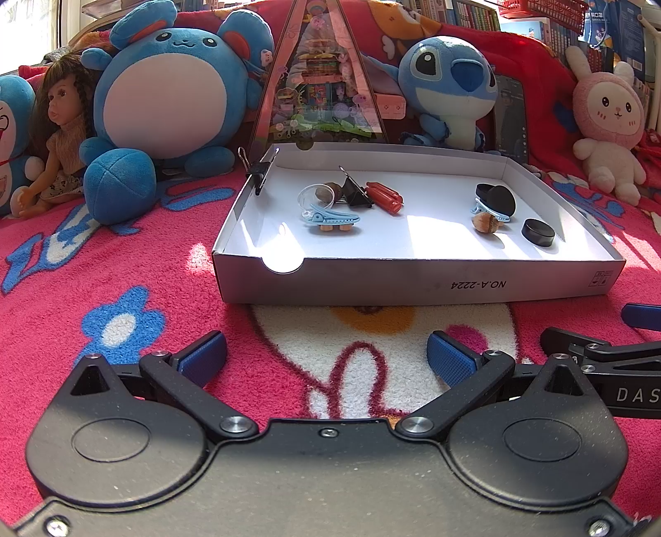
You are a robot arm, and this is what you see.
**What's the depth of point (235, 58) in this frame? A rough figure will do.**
12 in

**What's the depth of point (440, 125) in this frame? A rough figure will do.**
14 in

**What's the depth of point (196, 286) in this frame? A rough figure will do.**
7 in

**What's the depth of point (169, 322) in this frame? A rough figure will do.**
6 in

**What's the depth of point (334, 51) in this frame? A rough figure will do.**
12 in

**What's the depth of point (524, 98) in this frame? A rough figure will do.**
16 in

